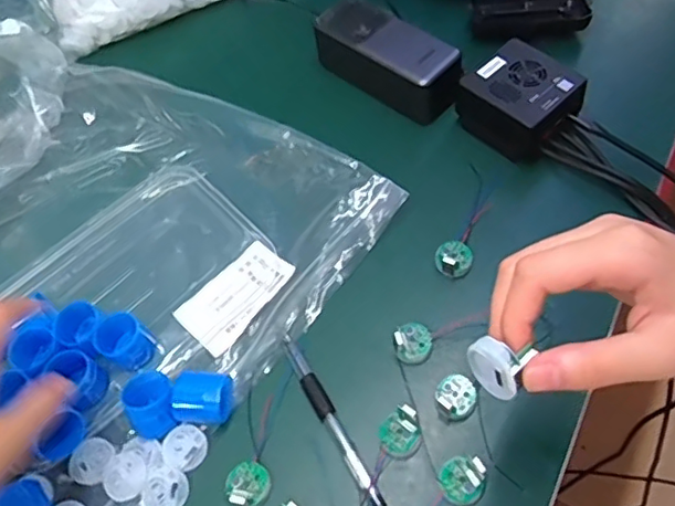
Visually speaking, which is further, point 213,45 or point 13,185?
point 213,45

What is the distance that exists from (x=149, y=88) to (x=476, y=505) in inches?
15.89

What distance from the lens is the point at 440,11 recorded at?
57.6 cm

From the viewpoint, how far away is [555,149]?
0.496m

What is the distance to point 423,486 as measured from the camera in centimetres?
39.5

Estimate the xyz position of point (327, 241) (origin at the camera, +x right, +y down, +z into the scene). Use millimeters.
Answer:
(-7, -9, 476)

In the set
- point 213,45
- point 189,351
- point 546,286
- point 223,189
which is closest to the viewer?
point 546,286

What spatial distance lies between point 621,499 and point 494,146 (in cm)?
80.2

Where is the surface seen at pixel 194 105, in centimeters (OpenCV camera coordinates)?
(-11.8, -12.4, 53.8)

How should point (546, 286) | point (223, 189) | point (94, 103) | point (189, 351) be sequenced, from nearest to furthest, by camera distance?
point (546, 286), point (189, 351), point (223, 189), point (94, 103)

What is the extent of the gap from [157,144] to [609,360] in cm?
41.9

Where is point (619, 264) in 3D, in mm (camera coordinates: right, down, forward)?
(111, 5, 248)

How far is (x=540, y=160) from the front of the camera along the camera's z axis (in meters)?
0.500

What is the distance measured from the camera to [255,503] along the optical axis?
0.397 meters

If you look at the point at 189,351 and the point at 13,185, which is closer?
the point at 189,351

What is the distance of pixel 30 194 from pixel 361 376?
315 millimetres

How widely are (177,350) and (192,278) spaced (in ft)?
0.174

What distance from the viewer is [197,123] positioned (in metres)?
0.536

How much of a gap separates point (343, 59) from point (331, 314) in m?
0.232

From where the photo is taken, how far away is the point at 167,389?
411mm

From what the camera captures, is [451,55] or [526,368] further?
[451,55]

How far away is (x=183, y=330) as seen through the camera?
46.4 cm

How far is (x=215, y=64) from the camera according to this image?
682 mm
